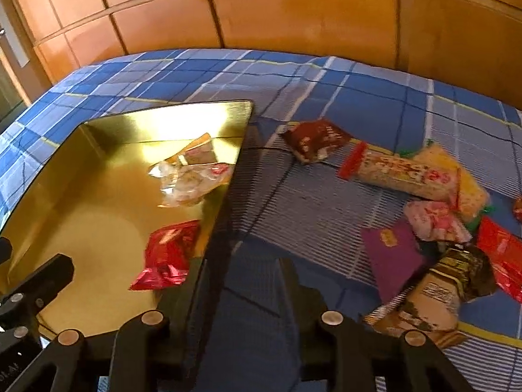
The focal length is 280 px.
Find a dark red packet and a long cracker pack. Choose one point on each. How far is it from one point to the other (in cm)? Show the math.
Dark red packet: at (314, 139), depth ≈ 26.5 cm
Long cracker pack: at (403, 171), depth ≈ 21.7 cm
Difference across the image ≈ 7.8 cm
Depth difference = 26.5 - 21.7 = 4.8 cm
Total distance = sqrt(difference across the image^2 + depth difference^2) = sqrt(7.8^2 + 4.8^2) = 9.2 cm
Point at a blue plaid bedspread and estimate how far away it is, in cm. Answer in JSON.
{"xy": [339, 84], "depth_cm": 36.9}
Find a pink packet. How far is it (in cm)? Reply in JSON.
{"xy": [435, 220], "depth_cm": 18.7}
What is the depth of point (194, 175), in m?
0.249
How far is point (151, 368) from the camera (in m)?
0.063
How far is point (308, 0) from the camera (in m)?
0.405
